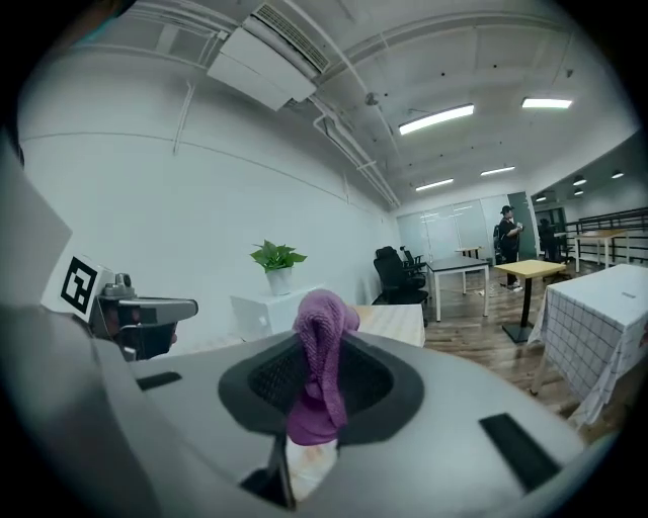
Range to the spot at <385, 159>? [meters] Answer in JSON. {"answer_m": 3.66}
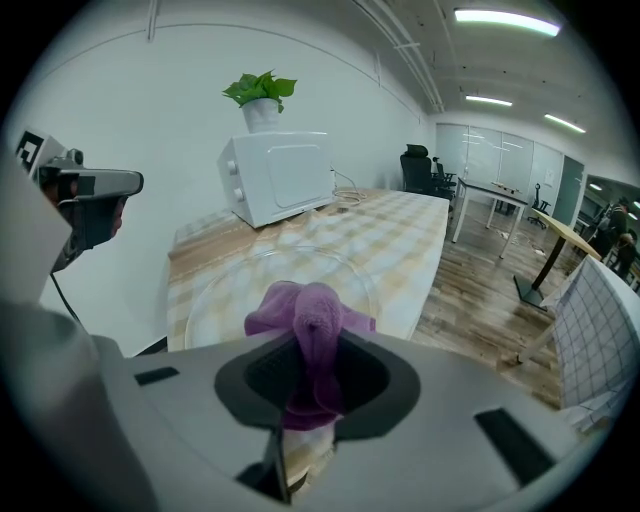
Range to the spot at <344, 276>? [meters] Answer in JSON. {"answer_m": 0.22}
